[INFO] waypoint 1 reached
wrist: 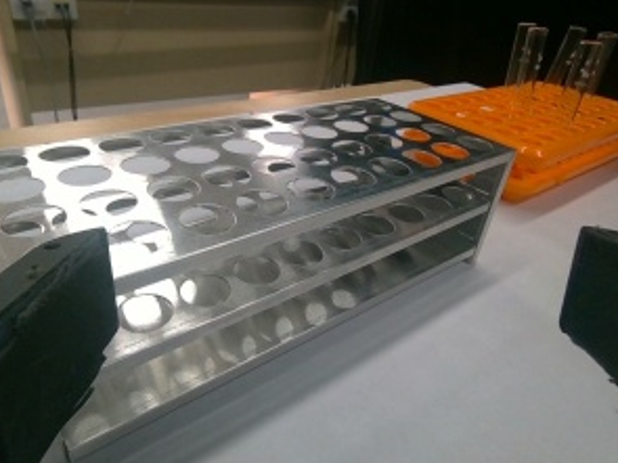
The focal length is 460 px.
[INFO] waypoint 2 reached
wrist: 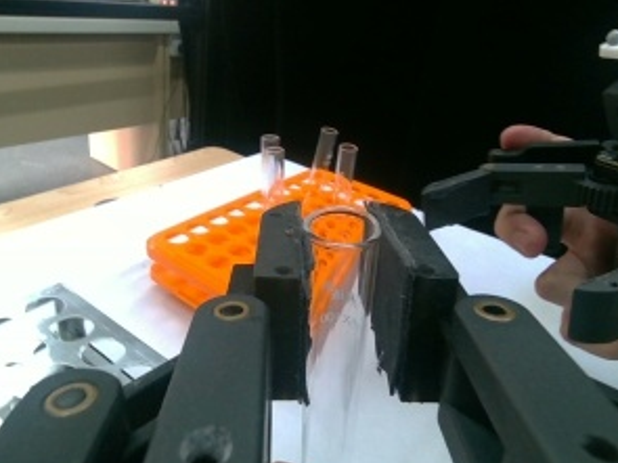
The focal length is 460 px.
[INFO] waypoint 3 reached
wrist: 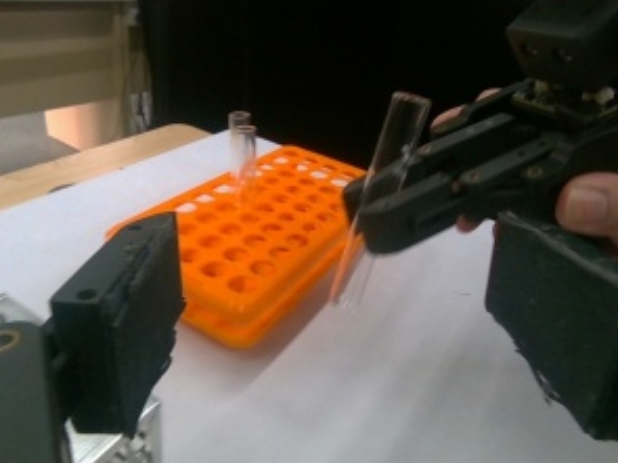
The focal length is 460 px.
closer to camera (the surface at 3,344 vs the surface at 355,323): The surface at 3,344.
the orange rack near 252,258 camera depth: 303 millimetres.
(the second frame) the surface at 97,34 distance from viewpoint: 1520 millimetres.
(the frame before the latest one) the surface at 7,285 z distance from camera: 338 millimetres.
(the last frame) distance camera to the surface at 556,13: 185 millimetres.
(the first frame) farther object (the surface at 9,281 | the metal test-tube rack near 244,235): The metal test-tube rack near 244,235.
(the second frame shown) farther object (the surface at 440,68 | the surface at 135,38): The surface at 135,38.
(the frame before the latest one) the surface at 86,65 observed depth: 1537 millimetres.
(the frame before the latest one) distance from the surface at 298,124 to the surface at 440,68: 472 millimetres.
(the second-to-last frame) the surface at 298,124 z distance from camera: 1413 millimetres.
